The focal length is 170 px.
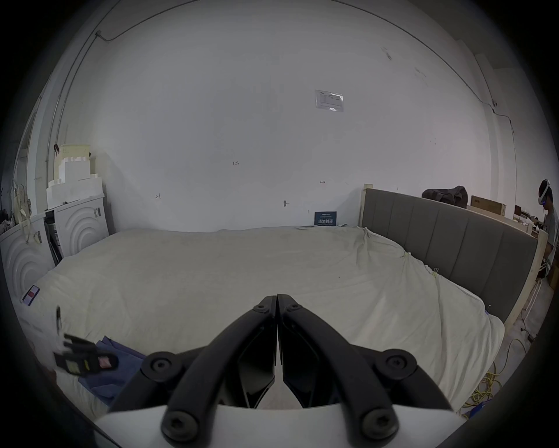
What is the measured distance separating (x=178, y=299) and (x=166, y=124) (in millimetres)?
1219

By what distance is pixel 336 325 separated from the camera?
1.190 ft

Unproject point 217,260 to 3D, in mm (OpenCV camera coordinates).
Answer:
(-273, 159, 680)

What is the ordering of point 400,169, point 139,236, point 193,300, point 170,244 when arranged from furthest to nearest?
point 400,169 → point 139,236 → point 170,244 → point 193,300

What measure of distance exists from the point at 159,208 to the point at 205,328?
111.5 cm

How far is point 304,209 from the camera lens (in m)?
1.18

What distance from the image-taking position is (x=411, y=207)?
64.1 centimetres

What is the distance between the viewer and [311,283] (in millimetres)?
536

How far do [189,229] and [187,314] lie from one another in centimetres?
90.2

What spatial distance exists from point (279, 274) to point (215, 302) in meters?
0.25

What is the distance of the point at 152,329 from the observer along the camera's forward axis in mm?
289

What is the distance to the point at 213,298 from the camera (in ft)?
1.48

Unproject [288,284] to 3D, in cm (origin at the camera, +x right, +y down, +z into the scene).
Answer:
(2.8, 20.2, 53.6)

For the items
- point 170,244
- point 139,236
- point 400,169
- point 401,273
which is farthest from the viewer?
point 400,169

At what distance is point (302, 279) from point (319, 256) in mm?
185

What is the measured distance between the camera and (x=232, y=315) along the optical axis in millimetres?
397

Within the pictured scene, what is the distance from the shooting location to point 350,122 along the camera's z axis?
1030mm

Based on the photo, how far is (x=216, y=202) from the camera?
1.11 metres

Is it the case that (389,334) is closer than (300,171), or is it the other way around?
(389,334)

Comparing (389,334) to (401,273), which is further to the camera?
(401,273)

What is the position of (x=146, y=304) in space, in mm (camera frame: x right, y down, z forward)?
(-415, 249, 365)

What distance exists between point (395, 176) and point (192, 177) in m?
1.63
